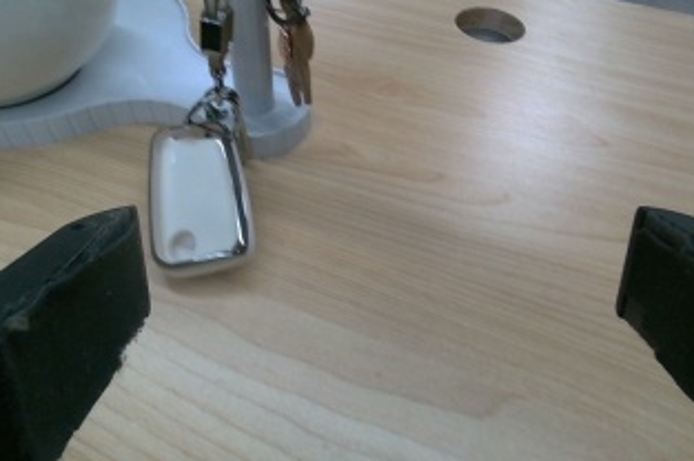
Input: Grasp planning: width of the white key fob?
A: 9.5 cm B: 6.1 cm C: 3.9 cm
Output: C
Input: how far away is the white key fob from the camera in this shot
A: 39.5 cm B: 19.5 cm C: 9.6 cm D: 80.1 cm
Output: B
